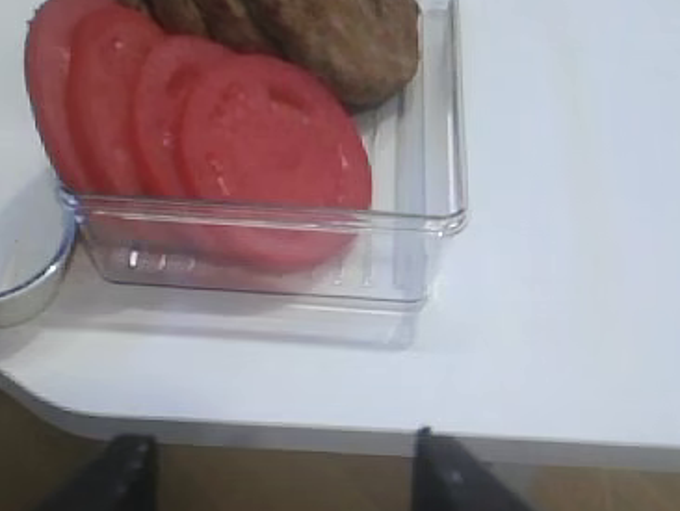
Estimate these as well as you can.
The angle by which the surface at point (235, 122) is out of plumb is 58°.
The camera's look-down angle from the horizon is 50°.
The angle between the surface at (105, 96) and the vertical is 43°.
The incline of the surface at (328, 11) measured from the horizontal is 36°.
